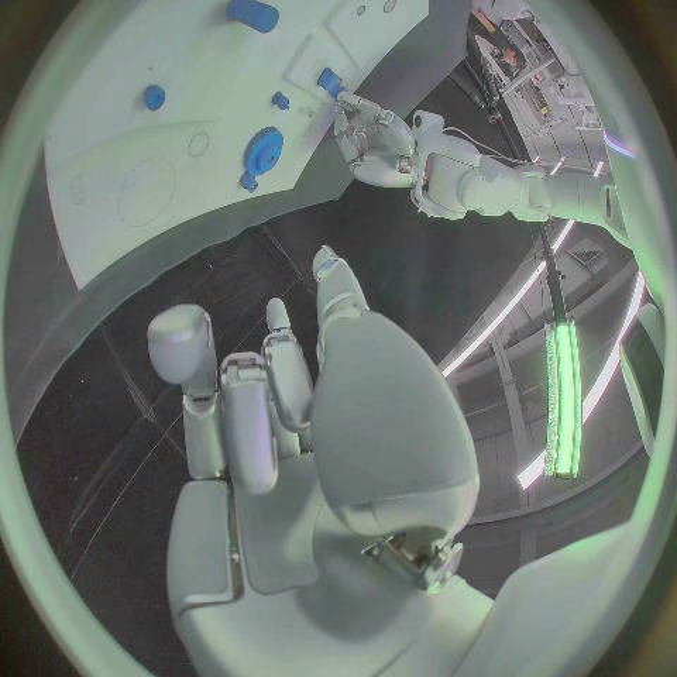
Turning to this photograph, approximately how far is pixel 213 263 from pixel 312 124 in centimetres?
61.2

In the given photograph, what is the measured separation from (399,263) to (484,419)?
2666 millimetres

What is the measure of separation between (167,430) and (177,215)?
610 millimetres

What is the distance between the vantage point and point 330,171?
0.45m

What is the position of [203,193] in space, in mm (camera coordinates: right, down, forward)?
(-159, -143, 177)

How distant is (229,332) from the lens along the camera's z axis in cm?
69.4

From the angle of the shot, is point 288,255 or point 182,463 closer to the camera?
point 182,463

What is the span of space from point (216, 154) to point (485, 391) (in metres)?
3.34

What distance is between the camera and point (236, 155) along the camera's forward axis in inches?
6.89

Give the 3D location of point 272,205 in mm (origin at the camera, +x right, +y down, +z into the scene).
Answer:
(-128, -229, 361)

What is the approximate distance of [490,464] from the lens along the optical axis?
6.093 feet

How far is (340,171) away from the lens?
507mm

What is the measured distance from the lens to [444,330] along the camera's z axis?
111.5 centimetres

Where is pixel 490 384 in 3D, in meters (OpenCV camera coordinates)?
(2.389, 0.562, 2.265)

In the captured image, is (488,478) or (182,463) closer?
(182,463)

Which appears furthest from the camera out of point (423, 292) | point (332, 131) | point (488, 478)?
point (488, 478)

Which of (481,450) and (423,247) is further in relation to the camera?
(481,450)

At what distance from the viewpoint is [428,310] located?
1.06m

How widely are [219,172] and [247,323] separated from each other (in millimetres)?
622

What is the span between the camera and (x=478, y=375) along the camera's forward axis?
7.765 ft

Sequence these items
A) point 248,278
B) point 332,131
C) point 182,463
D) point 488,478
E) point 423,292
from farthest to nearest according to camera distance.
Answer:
point 488,478
point 423,292
point 248,278
point 182,463
point 332,131

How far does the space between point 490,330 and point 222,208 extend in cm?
268.7

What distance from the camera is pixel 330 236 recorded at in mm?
872
